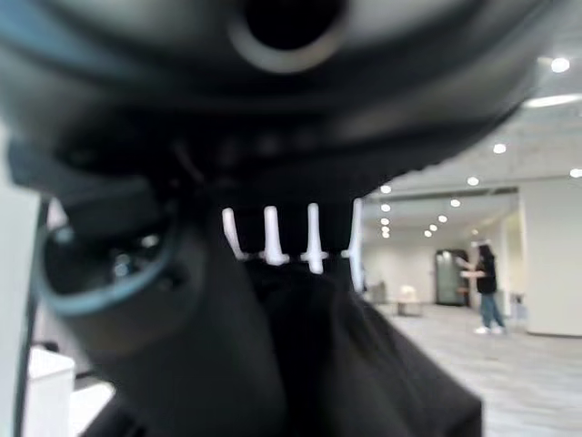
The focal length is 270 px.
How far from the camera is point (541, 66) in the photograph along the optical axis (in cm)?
6.0

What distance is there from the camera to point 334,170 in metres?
0.080

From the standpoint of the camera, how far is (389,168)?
0.081 meters

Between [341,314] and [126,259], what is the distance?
0.065 m

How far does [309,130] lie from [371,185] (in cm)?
4.1

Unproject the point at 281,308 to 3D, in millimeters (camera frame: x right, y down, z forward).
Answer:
(-3, 27, 93)

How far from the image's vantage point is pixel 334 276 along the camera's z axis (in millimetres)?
112

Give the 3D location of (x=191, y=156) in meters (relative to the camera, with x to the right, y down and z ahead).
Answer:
(-0.024, -0.017, 0.065)

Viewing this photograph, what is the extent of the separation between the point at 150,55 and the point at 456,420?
0.116 meters

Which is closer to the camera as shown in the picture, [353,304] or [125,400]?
[125,400]

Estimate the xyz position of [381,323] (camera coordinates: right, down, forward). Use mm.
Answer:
(31, 33, 95)

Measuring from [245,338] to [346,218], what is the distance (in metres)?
0.076

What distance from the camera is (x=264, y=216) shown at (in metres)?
0.145

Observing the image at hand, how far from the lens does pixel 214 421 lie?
70 millimetres

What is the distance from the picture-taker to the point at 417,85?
0.179ft

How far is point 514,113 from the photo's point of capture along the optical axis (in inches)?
2.81

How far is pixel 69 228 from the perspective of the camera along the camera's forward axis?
0.063 m

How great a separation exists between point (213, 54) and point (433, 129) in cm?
5.0

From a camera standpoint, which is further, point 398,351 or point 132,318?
point 398,351
